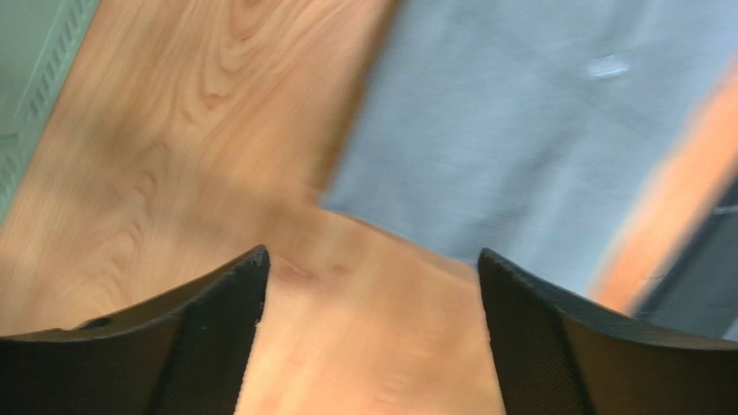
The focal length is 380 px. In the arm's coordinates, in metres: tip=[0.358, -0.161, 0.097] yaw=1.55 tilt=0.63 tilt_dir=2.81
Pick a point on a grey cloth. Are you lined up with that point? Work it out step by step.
Grey cloth: pixel (537, 94)
Spot straight below the gripper: (342, 203)
Error right in the image ~ 0.118 m
Error up in the image ~ 0.065 m
Image right, in the arm's axes = (cos(yaw), sin(yaw)) = (cos(1.55), sin(1.55)) = (0.021, 1.000)
Image up, in the arm's axes = (-sin(yaw), cos(yaw)) = (-1.000, 0.021)
Move = error right * image right + error up * image up = 0.118 * (0.021, 1.000) + 0.065 * (-1.000, 0.021) = (-0.063, 0.119) m
New position = tip + move = (0.358, -0.161) + (-0.063, 0.119) = (0.295, -0.042) m
Length of the move = sqrt((-0.063)**2 + 0.119**2) = 0.135 m
Lined up (within 0.02 m)? 0.135 >= 0.02, so no
